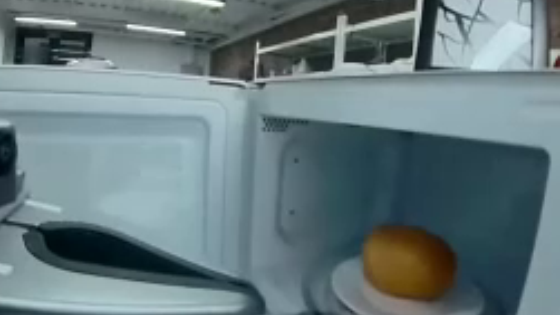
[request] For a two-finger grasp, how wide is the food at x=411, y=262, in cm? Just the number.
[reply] 8.7
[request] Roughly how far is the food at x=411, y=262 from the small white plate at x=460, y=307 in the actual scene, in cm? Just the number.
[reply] 6.4
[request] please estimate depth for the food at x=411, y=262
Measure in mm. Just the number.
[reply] 289
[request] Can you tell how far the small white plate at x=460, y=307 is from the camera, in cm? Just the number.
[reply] 27.9
